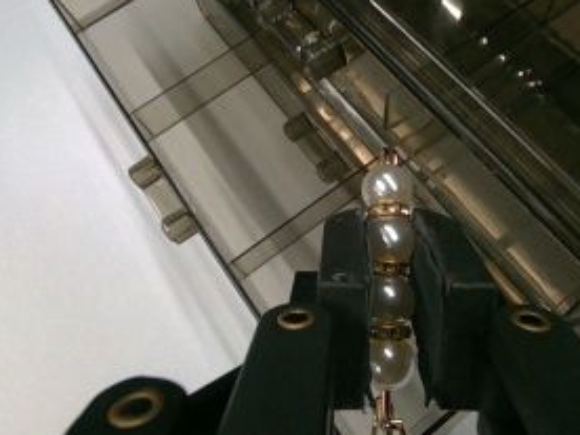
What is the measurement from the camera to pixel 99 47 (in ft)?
0.857

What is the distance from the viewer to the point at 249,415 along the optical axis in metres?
0.051

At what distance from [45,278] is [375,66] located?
0.571 ft

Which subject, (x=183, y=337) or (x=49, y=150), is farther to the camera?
(x=49, y=150)

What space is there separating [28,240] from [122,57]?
107 millimetres

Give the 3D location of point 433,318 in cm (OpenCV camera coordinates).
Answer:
(2.4, 1.7, 7.4)

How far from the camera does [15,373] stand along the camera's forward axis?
20.0cm

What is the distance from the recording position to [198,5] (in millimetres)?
253

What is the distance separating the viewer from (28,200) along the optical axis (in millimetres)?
231

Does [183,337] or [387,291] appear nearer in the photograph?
[387,291]

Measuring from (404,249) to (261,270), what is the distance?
118 millimetres

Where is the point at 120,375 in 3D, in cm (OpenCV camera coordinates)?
(-6.7, 6.3, 19.2)

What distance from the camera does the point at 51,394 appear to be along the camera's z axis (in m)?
0.194

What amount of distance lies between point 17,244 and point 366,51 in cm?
18.6

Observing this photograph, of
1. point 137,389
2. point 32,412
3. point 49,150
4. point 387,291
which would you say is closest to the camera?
point 137,389

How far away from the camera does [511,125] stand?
3.66 inches

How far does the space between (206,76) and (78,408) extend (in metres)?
0.163

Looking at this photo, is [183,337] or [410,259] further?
[183,337]

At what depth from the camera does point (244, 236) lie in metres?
0.205

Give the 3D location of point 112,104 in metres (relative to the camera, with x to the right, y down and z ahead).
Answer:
(-0.090, -0.059, 0.245)

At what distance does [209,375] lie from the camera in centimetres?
18.6

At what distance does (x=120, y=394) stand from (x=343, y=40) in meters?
0.103

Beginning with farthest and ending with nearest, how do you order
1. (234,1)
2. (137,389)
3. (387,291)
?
(234,1) > (387,291) > (137,389)
